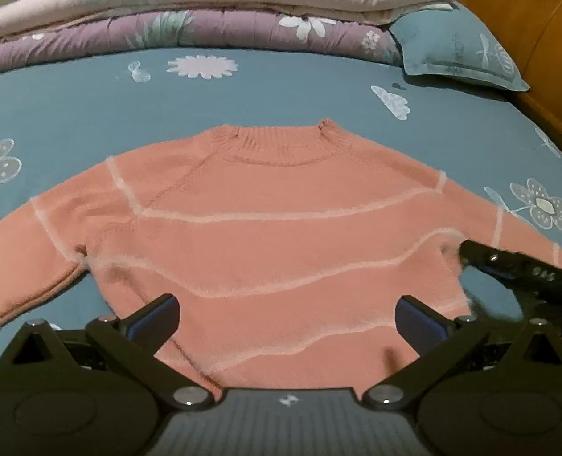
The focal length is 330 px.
How far away does point 75,216 sit from the point where this was shot?
=> It's 30.0 centimeters away.
Is it point 278,120 or point 97,247 that's farther from the camera?
=> Point 278,120 sits farther back.
Let me check the distance from point 461,217 to point 278,120.
=> 30.1 centimeters or so.
Of point 81,254 and point 468,443, which sits deeper in the scene?
=> Point 81,254 is the more distant one.
